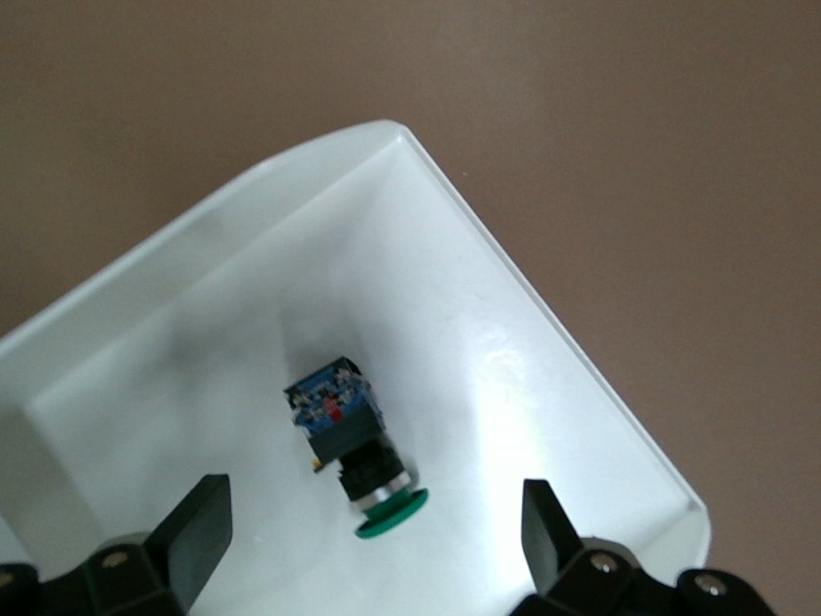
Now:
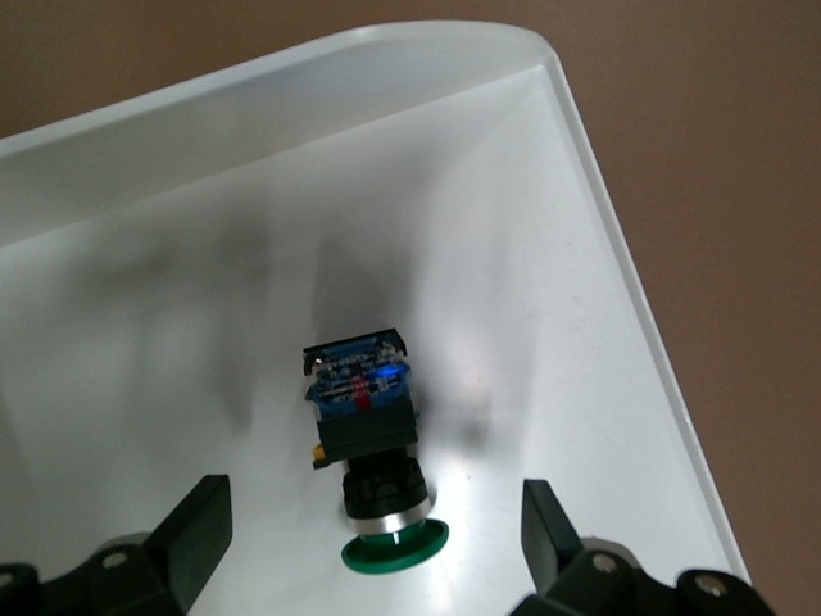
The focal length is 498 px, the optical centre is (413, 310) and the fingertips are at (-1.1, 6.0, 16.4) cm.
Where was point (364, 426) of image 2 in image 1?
[341, 432]
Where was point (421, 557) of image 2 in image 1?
[407, 513]
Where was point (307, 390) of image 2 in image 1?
[294, 419]
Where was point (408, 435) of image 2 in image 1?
[375, 429]
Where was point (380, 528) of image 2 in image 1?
[373, 501]
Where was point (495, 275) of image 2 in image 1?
[412, 295]
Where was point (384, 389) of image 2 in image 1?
[348, 402]
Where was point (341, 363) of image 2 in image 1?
[313, 392]
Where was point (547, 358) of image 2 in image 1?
[470, 345]
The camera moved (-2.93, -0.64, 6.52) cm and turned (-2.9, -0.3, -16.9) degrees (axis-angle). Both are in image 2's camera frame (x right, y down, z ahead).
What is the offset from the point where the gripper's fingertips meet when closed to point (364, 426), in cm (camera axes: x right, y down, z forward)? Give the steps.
Match in image 1: (341, 432)
Lens distortion: small
With the camera's turn undone = (341, 432) rotated by (2.9, 0.3, 16.9) degrees = (316, 380)
Shift in x = 316 − 364 = -48 px
Pixels from centre = 316 − 413 = -97 px
Depth = (focal length × move right − pixels from centre × move ahead) ÷ shift = (498 × (-2.93) − (-97) × 6.52) ÷ (-48) = (-1459.14 − (-632.44)) ÷ (-48) = -826.7 ÷ (-48) = 17.2 cm
Right of the camera = (x − centre x) × depth ÷ focal length = (364 − 413) × 17.2 ÷ 498 = -1.7 cm
Down from the camera = (y − centre y) × depth ÷ focal length = (426 − 310) × 17.2 ÷ 498 = 4.0 cm
Offset = (right, down, depth) − fingertips = (-1.7, 4.0, 17.2) − (-1.1, 6.0, 16.4) = (-0.6, -2.0, 0.8) cm
Between the fingers? no
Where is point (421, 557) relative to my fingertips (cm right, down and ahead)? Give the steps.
Match in image 1: (407, 513)
Lens distortion: small
With the camera's turn undone = (407, 513) rotated by (2.9, 0.3, 16.9) degrees = (356, 475)
Shift in y = 475 − 557 = -82 px
Pixels from centre = 475 − 310 = 165 px
Depth = (focal length × move down − pixels from centre × move ahead) ÷ shift = (498 × (-0.64) − 165 × 6.52) ÷ (-82) = (-318.72 − 1075.8) ÷ (-82) = -1394.52 ÷ (-82) = 17.0 cm
Right of the camera = (x − centre x) × depth ÷ focal length = (421 − 413) × 17.0 ÷ 498 = 0.3 cm
Down from the camera = (y − centre y) × depth ÷ focal length = (557 − 310) × 17.0 ÷ 498 = 8.4 cm
Offset = (right, down, depth) − fingertips = (0.3, 8.4, 17.0) − (-1.1, 6.0, 16.4) = (1.4, 2.4, 0.6) cm
Between the fingers? no
